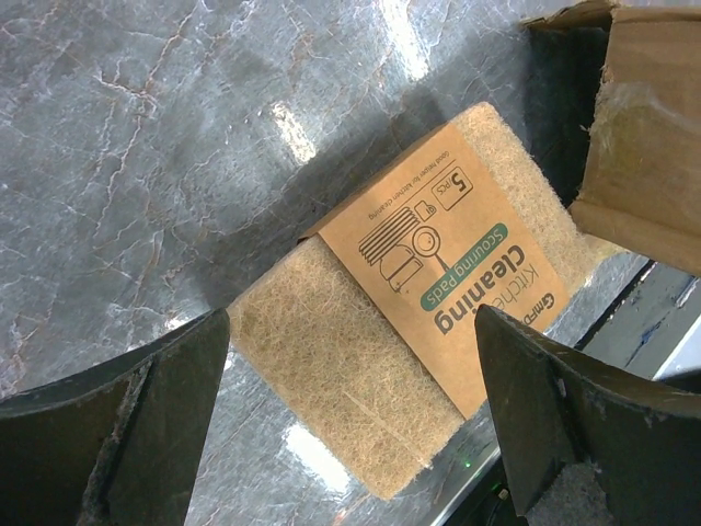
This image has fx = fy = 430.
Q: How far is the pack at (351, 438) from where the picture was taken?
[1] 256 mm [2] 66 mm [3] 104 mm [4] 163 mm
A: 4
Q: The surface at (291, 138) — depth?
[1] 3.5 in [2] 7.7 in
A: 2
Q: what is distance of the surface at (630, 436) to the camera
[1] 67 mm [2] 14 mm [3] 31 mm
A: 1
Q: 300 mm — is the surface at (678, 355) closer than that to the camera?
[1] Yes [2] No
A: 2
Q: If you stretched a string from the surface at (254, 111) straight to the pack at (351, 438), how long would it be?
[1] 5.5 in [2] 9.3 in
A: 1
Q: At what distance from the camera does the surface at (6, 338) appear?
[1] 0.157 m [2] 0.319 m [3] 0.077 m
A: 1
